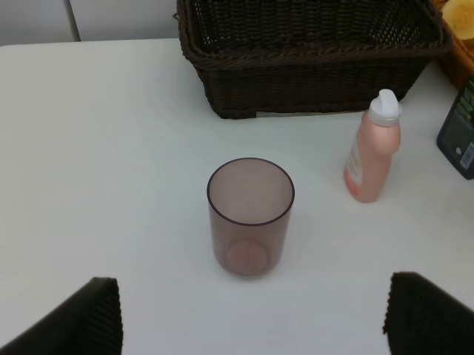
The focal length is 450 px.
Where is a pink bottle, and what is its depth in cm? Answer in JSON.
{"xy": [372, 151], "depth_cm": 42.5}
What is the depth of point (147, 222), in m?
0.450
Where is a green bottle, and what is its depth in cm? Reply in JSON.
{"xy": [461, 133], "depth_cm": 48.5}
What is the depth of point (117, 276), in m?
0.411
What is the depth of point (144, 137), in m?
0.528
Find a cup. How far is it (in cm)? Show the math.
Pixel: (251, 214)
Opposite edges: (250, 157), (250, 278)
Size in pixels = 278 - 157 = 121 px
True size ~ 10.9 cm
Depth = focal length * true size / size in pixels = 450 * 10.9 / 121 = 40.5 cm
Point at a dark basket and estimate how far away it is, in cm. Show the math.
Pixel: (311, 92)
Opposite edges: (187, 59), (431, 59)
Size in pixels = 431 - 187 = 244 px
True size ~ 26.4 cm
Depth = focal length * true size / size in pixels = 450 * 26.4 / 244 = 48.7 cm
